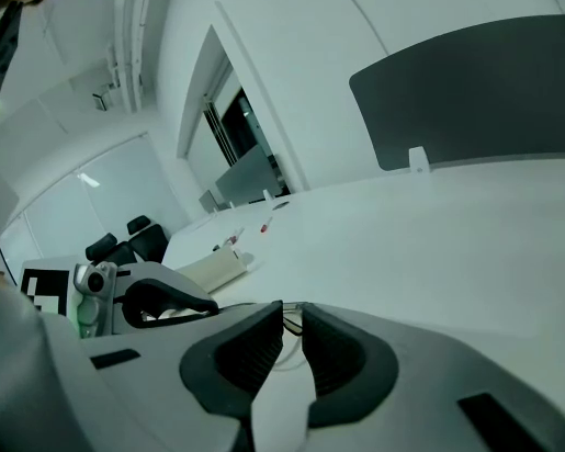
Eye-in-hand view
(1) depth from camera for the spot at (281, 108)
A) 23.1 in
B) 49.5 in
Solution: A) 23.1 in
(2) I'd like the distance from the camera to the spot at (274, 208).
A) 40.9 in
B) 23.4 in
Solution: B) 23.4 in
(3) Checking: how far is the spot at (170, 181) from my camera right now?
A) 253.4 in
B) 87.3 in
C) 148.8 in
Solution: B) 87.3 in
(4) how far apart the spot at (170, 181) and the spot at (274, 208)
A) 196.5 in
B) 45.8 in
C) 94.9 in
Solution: C) 94.9 in
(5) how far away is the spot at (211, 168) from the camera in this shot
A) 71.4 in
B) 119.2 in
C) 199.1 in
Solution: A) 71.4 in
